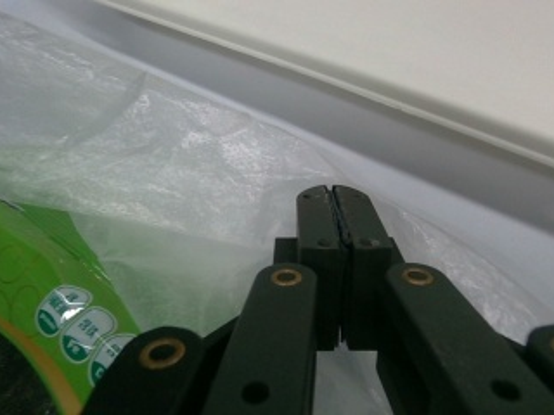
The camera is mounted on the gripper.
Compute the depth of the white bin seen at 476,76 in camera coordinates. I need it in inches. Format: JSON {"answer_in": 5.3}
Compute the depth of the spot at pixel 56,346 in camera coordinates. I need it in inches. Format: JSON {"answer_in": 3.4}
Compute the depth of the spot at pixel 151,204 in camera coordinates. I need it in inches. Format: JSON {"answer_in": 4.6}
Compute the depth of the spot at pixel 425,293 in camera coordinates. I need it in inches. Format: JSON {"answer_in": 2.5}
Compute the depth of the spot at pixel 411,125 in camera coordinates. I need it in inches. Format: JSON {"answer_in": 5.0}
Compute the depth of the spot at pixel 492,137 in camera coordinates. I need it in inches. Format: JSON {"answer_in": 3.7}
